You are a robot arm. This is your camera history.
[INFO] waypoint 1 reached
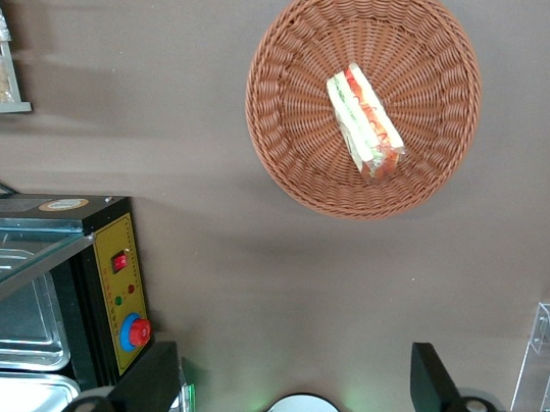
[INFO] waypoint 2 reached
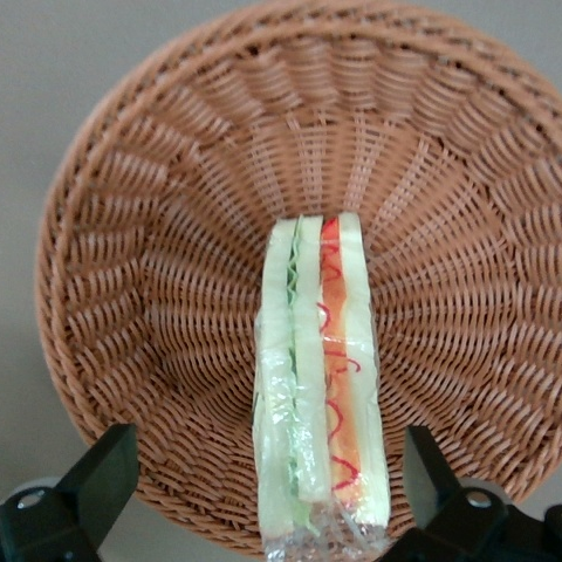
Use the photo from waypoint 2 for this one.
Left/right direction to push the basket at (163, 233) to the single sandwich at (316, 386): right.
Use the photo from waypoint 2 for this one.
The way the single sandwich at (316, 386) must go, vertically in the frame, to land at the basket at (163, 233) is up.
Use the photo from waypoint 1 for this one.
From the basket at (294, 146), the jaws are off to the right as seen in the photo.
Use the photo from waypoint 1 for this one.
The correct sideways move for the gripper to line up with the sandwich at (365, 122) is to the right.
